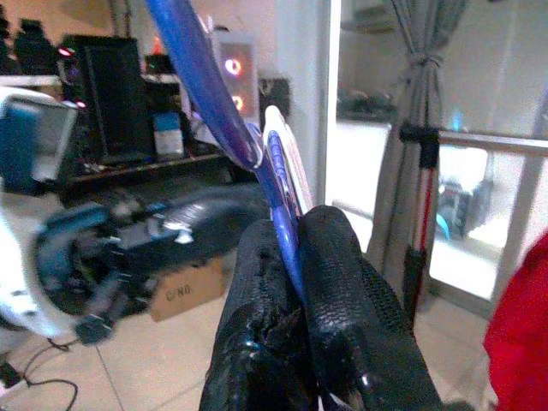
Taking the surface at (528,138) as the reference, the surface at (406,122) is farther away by 81.9 cm.
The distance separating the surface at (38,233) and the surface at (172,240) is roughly 6.2 cm.
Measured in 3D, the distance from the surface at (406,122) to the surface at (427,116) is 7.4 cm.
